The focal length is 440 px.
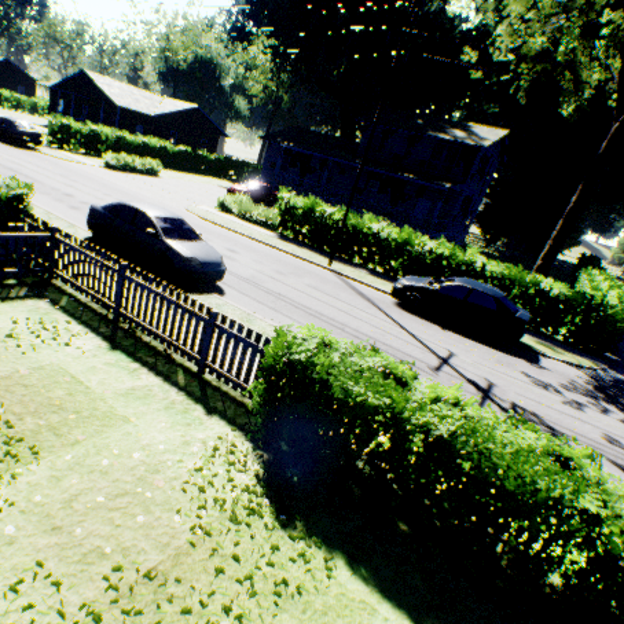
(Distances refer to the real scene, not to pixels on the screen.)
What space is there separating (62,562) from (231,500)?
2.03 meters

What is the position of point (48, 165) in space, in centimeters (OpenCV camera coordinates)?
(-1591, -879, 2541)

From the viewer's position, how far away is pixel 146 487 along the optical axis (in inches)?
199

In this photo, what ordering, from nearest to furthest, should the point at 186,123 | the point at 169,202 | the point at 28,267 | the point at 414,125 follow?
1. the point at 28,267
2. the point at 169,202
3. the point at 414,125
4. the point at 186,123

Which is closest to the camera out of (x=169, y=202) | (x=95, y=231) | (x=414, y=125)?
(x=95, y=231)

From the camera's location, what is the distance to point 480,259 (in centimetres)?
2071

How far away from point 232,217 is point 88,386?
2065cm

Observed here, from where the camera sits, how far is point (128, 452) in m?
5.50

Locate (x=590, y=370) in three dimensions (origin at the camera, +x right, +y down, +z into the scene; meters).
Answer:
(9.83, 2.17, 16.97)

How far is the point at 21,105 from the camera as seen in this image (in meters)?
63.6

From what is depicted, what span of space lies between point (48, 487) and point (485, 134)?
4303cm

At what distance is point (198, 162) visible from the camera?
4890 cm

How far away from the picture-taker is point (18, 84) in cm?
6871

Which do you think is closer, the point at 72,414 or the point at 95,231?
the point at 72,414

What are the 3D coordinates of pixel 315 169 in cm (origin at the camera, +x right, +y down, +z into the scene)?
(3, -1391, 4486)

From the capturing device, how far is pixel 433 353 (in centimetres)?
1342

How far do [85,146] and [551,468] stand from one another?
136 ft

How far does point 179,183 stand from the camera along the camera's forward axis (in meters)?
35.5

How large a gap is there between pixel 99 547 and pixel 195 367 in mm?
4259

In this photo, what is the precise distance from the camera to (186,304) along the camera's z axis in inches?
316

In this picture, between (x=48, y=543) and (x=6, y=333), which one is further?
(x=6, y=333)

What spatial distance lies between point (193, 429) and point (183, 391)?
3.54ft

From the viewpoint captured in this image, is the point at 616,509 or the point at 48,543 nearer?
the point at 48,543
